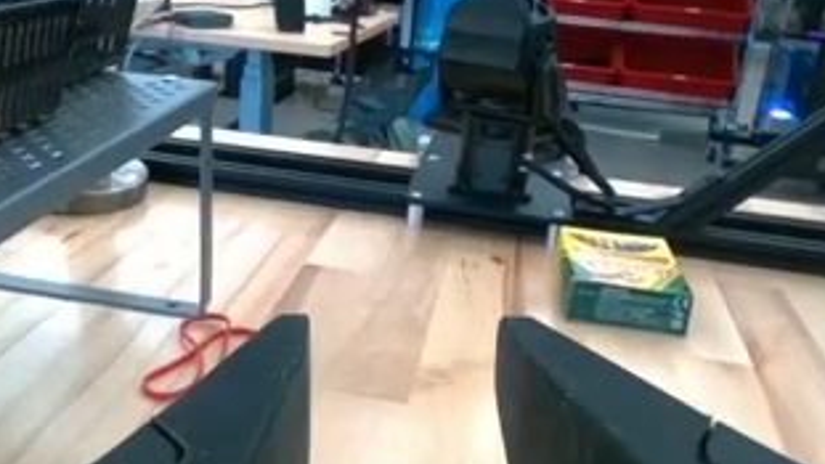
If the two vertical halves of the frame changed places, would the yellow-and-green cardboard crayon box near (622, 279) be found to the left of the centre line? yes
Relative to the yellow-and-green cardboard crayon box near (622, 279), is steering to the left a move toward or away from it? away from
